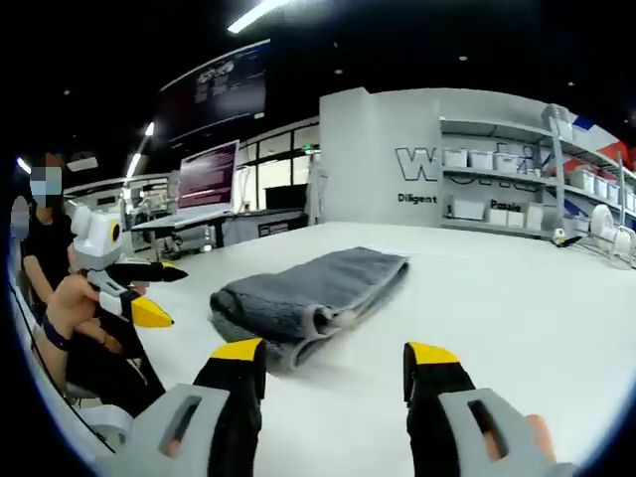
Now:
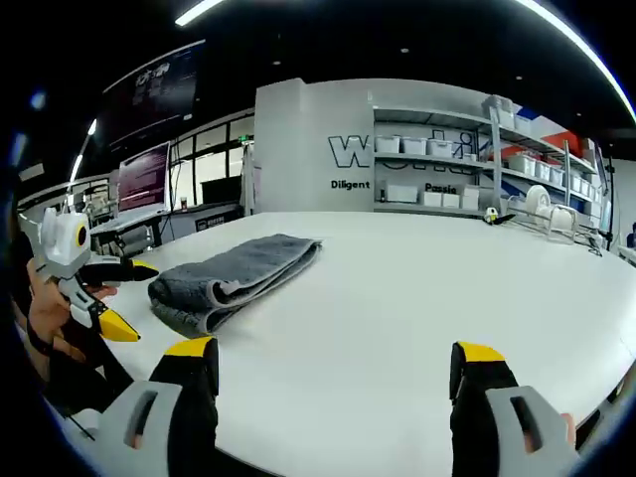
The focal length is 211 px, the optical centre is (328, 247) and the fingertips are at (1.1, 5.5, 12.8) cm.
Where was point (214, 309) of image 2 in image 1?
[307, 340]
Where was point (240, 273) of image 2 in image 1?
[335, 293]
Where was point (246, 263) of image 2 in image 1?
[340, 281]
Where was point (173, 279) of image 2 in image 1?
[247, 294]
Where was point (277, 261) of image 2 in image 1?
[371, 280]
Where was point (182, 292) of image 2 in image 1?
[262, 314]
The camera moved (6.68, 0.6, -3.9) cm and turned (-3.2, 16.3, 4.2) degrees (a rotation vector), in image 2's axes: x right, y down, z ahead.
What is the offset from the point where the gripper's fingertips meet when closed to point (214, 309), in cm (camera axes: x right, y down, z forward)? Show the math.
In image 1: (307, 340)
Lens distortion: too large to triangulate
Estimated depth: about 20.2 cm
Right of the camera: about -12.7 cm
Down from the camera: about 6.9 cm
Offset = (right, down, depth) - fingertips = (-12.7, 6.9, 20.2) - (1.1, 5.5, 12.8) = (-13.8, 1.4, 7.4) cm
Would closing now pinch that exact spot? no
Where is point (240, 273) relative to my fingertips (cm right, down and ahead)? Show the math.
In image 1: (335, 293)
Lens distortion: too large to triangulate
Estimated depth: about 30.5 cm
Right of the camera: about -13.5 cm
Down from the camera: about 4.1 cm
Offset = (right, down, depth) - fingertips = (-13.5, 4.1, 30.5) - (1.1, 5.5, 12.8) = (-14.6, -1.4, 17.7) cm
Would closing now pinch that exact spot? no
